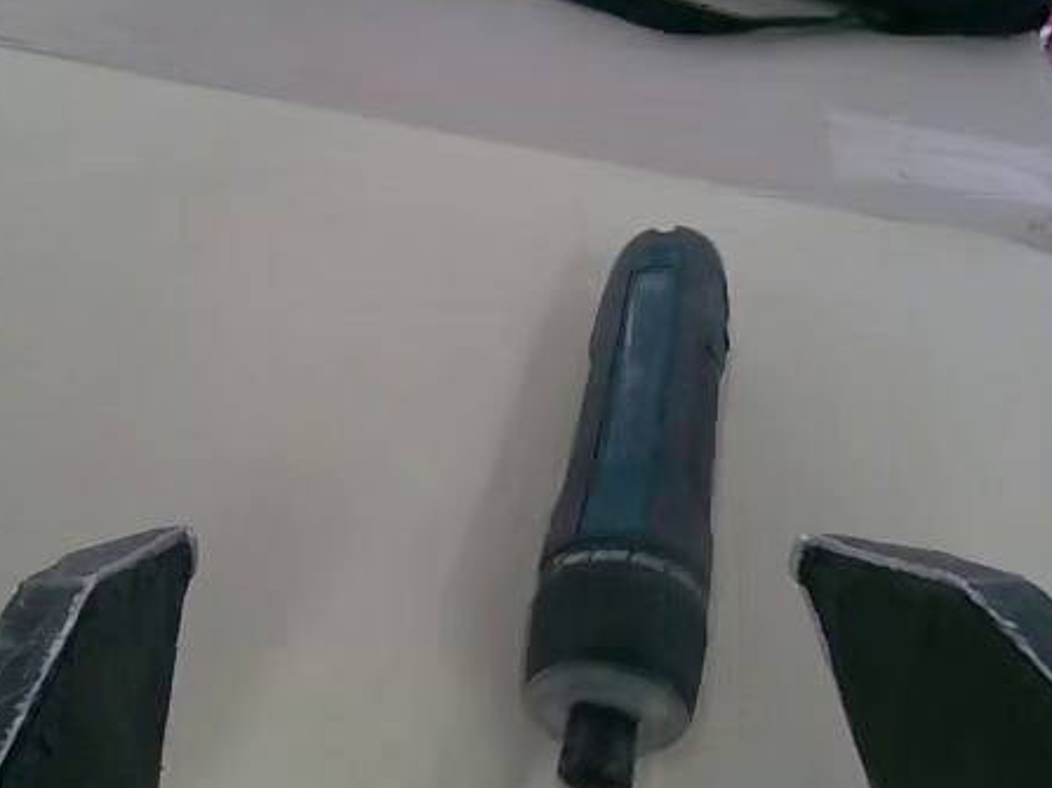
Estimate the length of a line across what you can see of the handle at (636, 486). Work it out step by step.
Physical span: about 3.0 cm
Edge pixels: (569, 477), (709, 496)
Apparent span = sqrt((709 - 569)^2 + (496 - 477)^2) = 141 px
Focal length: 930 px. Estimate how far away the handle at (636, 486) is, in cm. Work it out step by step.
Distance from the camera = focal length * physical span / apparent span = 930 * 3.0 / 141 = 19.8 cm
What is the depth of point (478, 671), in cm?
20.6
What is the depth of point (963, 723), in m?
0.075
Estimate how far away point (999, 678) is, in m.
0.071
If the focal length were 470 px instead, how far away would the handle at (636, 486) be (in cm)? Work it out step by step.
Distance from the camera = focal length * physical span / apparent span = 470 * 3.0 / 141 = 10.0 cm
